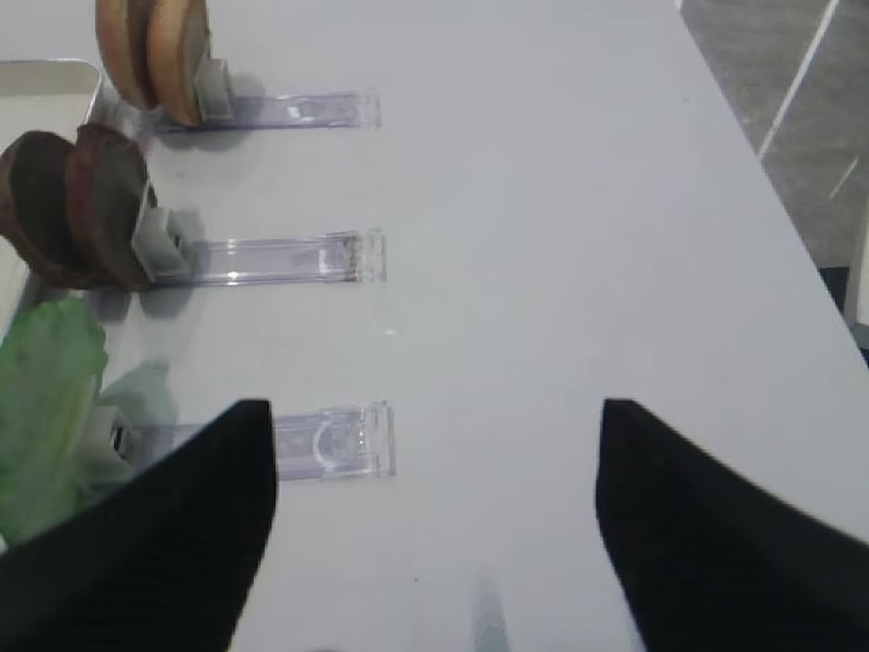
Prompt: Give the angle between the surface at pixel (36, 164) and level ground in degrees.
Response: 66°

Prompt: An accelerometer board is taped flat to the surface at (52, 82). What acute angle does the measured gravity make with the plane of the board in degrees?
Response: 24°

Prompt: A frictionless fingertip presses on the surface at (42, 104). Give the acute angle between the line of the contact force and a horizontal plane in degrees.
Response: 87°

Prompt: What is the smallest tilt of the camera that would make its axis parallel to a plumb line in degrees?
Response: 35°

